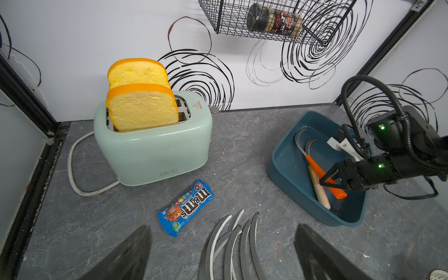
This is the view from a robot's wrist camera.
- 400 mm forward along the gripper axis — would that still leave it short of the orange-handled sickle near (339, 194)?
= no
- How big is the sideways gap from the hand to the orange-handled sickle near (339, 194), and which way? In mm, please.
= right: 308
- Compared with the jaws, is the toaster near (151, 155) on the left or the right?
= left
- The toaster near (151, 155) — how far ahead of the fingertips along the approach axis? In mm, please.
= 200
